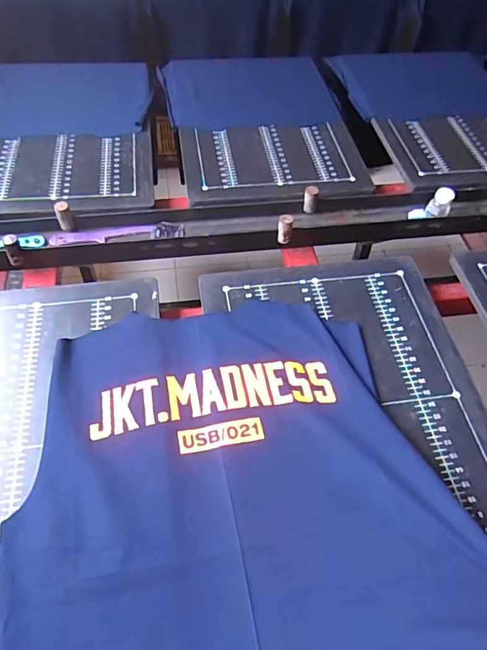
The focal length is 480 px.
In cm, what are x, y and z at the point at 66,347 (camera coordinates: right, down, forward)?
(-27.7, 3.5, 75.1)

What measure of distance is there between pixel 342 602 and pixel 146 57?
1978 mm

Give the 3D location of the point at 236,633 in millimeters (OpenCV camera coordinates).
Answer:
(-7, 345, 538)

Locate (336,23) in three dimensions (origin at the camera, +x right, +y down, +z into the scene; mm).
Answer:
(365, -1179, 1883)

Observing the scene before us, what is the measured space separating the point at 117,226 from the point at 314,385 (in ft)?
1.66

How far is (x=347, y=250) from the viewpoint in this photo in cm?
200.5

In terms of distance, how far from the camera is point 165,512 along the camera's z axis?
0.62m

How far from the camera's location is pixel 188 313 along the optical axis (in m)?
0.89

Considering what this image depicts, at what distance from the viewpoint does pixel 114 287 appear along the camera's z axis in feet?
2.76

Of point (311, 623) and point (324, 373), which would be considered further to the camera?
point (324, 373)

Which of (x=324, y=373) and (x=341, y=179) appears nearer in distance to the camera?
(x=324, y=373)

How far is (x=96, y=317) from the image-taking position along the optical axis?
2.612 feet

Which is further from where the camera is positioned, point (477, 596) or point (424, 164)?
point (424, 164)

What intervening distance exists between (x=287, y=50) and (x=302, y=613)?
1.99 metres

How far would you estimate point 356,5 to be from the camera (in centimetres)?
183.0

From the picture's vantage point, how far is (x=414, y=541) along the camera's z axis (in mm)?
570

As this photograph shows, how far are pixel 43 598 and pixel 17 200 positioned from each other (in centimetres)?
75.1

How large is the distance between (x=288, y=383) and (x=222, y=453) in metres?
0.15

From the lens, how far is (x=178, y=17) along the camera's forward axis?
5.772ft

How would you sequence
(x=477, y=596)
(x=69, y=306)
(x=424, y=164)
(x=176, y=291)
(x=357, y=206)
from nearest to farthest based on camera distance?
(x=477, y=596) < (x=69, y=306) < (x=357, y=206) < (x=424, y=164) < (x=176, y=291)

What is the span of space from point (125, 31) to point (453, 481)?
68.10 inches

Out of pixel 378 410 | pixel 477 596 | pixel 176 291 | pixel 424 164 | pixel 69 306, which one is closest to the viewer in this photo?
pixel 477 596

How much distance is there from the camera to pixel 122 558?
0.59 meters
